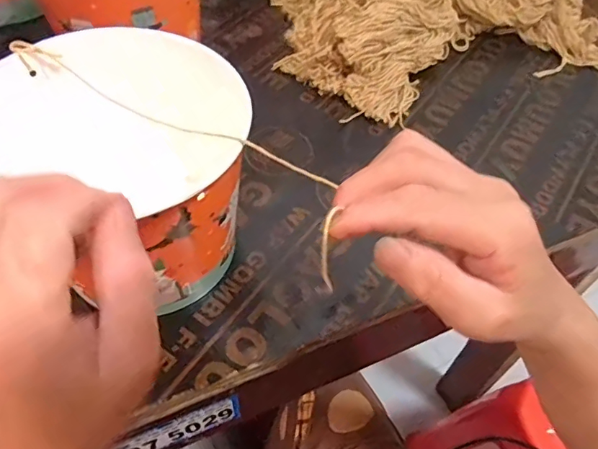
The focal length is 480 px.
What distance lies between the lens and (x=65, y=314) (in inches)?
6.02

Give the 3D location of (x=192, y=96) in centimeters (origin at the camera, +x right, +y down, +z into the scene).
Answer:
(-6.6, -8.0, 30.1)

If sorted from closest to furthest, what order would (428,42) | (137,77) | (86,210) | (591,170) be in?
(86,210) < (137,77) < (591,170) < (428,42)

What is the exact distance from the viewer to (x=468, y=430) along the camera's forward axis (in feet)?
3.345

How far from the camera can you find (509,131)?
474mm

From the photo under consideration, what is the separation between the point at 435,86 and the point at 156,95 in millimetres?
317

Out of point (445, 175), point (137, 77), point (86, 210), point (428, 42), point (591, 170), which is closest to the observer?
point (86, 210)

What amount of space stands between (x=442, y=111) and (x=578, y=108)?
0.467 feet

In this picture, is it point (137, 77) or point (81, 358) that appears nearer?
point (81, 358)

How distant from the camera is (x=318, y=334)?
0.345 m

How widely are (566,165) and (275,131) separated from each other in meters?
0.276

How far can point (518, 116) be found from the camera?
19.10 inches

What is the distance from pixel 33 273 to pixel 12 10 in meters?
0.516

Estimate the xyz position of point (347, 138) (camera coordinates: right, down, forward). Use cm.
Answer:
(4.7, -8.3, 46.7)

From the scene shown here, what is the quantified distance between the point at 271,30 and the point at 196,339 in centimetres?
38.1

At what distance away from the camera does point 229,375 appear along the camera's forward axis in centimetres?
32.7

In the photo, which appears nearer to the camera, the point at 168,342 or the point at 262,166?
the point at 168,342

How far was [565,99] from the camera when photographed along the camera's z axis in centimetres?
50.0

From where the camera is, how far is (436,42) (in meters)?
0.518

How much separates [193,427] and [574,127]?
452 mm

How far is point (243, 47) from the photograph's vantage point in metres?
0.544

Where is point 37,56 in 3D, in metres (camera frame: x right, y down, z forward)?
(-0.166, -0.106, 0.309)

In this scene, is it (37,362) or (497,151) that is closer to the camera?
(37,362)
